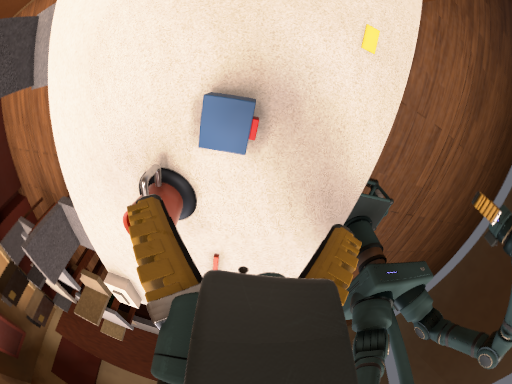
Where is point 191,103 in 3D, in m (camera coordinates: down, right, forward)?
(-0.177, -0.129, 0.344)

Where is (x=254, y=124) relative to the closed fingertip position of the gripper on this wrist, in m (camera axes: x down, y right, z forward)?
(-0.142, 0.003, 0.195)

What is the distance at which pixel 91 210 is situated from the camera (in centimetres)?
51.2

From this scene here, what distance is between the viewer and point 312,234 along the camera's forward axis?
0.547m

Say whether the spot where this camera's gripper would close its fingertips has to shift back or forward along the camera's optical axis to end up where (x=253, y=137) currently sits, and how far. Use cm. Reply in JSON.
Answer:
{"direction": "forward", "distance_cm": 20.9}

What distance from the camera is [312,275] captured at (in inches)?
3.37

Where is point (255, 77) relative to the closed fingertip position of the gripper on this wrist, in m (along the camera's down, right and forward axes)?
(-0.239, 0.005, 0.190)

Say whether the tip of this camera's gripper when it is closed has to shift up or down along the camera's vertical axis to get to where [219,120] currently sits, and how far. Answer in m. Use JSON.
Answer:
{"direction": "up", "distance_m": 0.148}

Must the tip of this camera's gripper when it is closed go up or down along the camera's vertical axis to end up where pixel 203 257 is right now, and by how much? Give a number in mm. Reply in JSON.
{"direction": "down", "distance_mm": 199}

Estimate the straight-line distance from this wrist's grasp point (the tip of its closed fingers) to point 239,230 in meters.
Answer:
0.419

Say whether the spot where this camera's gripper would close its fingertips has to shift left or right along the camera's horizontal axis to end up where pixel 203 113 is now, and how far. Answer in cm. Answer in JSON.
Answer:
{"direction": "left", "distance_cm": 8.5}

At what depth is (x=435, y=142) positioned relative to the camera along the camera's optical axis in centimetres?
109.7

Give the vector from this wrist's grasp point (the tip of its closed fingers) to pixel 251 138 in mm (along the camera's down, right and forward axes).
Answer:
(-120, -2, 210)

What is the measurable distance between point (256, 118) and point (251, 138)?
3.7 centimetres

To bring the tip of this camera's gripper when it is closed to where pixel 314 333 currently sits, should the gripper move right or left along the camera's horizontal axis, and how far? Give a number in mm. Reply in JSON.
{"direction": "right", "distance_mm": 17}

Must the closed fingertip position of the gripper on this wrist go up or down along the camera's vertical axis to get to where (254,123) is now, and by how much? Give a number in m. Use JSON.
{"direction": "up", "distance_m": 0.144}

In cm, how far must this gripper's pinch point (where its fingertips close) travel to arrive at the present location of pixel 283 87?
30.6

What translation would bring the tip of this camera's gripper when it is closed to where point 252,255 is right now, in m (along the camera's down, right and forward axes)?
(0.181, -0.005, 0.473)
